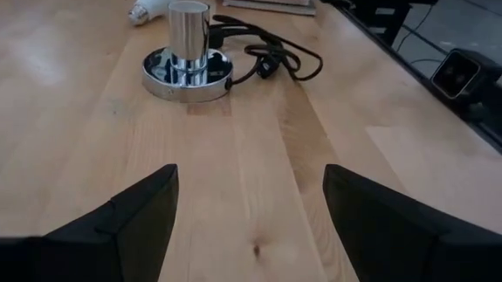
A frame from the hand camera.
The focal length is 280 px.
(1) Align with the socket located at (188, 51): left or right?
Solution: Left
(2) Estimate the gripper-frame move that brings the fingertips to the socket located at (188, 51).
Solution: Left by 4.8 cm, then up by 3.0 cm, then forward by 19.8 cm
